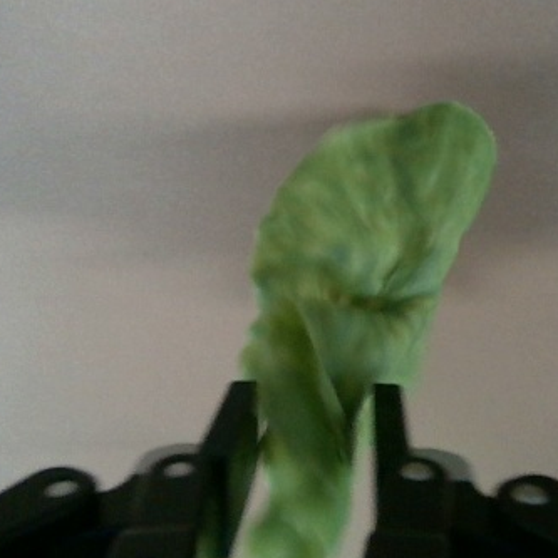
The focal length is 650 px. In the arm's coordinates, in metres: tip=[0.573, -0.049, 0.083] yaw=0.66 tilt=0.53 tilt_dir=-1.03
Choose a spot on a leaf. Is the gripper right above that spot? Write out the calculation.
Leaf: at (354, 289)
Going straight down, the gripper lands at: (314, 440)
Offset right in the image: about 0.009 m
Offset up in the image: about 0.027 m
Image right, in the arm's axes = (cos(yaw), sin(yaw)) = (cos(0.66), sin(0.66)) = (0.790, 0.613)
Image up, in the arm's axes = (-sin(yaw), cos(yaw)) = (-0.613, 0.790)
Move = offset right * image right + offset up * image up = 0.009 * (0.790, 0.613) + 0.027 * (-0.613, 0.790) = (-0.009, 0.027) m
New position = tip + move = (0.573, -0.049) + (-0.009, 0.027) = (0.564, -0.022) m
Distance to move = sqrt((-0.009)^2 + 0.027^2) = 0.028 m
Lined up (within 0.02 m)? 0.028 >= 0.02, so no
